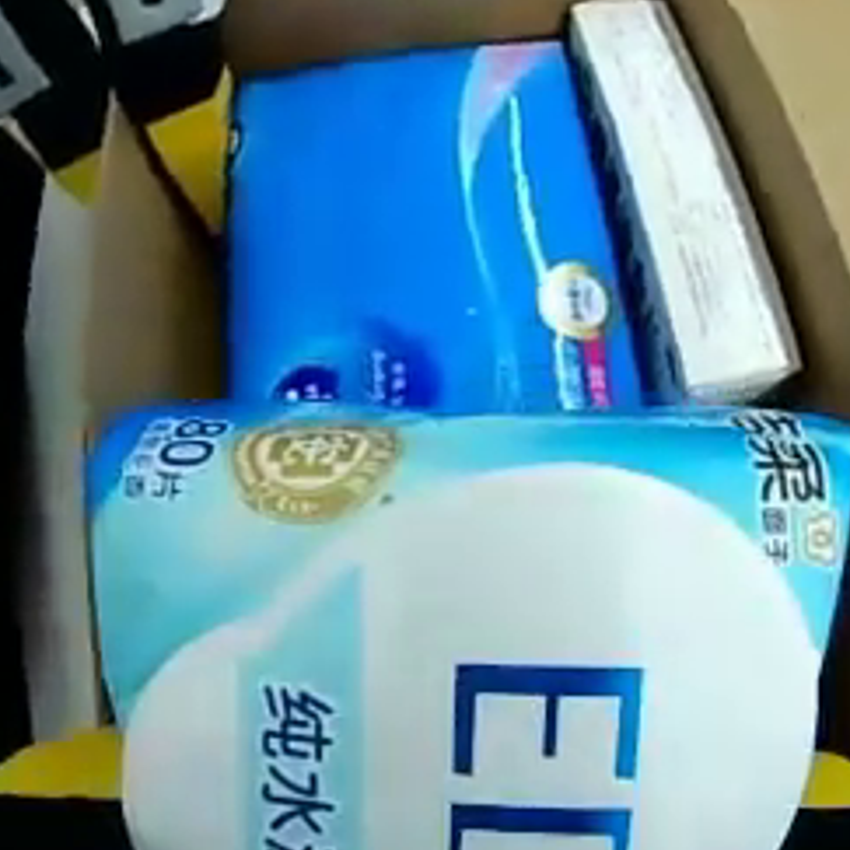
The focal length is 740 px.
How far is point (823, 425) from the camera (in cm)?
8.2
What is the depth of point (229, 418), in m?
0.092
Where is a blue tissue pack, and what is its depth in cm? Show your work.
Pixel: (418, 239)
Endpoints: (229, 227), (606, 227)
Size in pixels = 606 - 229 = 377 px
Real size ≈ 9.4 cm
Depth = focal length · real size / size in pixels = 740 · 9.4 / 377 = 18.5 cm
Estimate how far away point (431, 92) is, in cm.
18.4
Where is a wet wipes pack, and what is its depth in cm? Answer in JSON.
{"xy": [466, 680], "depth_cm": 6.8}
